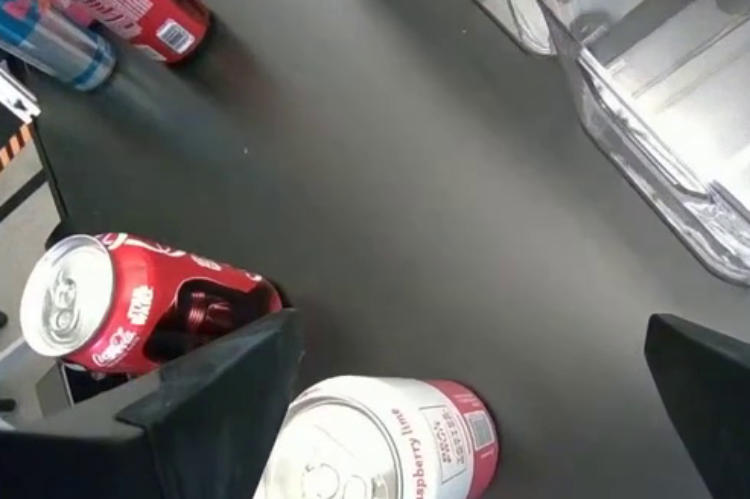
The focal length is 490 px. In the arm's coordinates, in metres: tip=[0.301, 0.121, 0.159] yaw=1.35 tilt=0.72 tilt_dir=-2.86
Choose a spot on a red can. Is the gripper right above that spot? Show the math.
Red can: at (133, 303)
Where the gripper would land: (568, 352)
Offset right in the picture: about -0.171 m
Offset up in the picture: about 0.018 m
Picture right, in the arm's axes = (cos(yaw), sin(yaw)) = (cos(1.35), sin(1.35)) = (0.219, 0.976)
Picture up, in the arm's axes = (-sin(yaw), cos(yaw)) = (-0.976, 0.219)
Move = offset right * picture right + offset up * picture up = -0.171 * (0.219, 0.976) + 0.018 * (-0.976, 0.219) = (-0.055, -0.163) m
Goal = tip + move = (0.301, 0.121) + (-0.055, -0.163) = (0.246, -0.042) m
Distance to move = sqrt((-0.055)^2 + (-0.163)^2) = 0.172 m
Lined up (within 0.02 m)? 0.172 >= 0.02, so no
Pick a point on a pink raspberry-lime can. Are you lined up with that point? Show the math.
Pink raspberry-lime can: at (382, 444)
Where the gripper would land: (568, 352)
Offset right in the picture: about -0.045 m
Offset up in the picture: about -0.033 m
Picture right, in the arm's axes = (cos(yaw), sin(yaw)) = (cos(1.35), sin(1.35)) = (0.219, 0.976)
Picture up, in the arm's axes = (-sin(yaw), cos(yaw)) = (-0.976, 0.219)
Move = offset right * picture right + offset up * picture up = -0.045 * (0.219, 0.976) + (-0.033) * (-0.976, 0.219) = (0.022, -0.051) m
Goal = tip + move = (0.301, 0.121) + (0.022, -0.051) = (0.323, 0.070) m
Distance to move = sqrt(0.022^2 + (-0.051)^2) = 0.056 m
Lined up (within 0.02 m)? 0.056 >= 0.02, so no
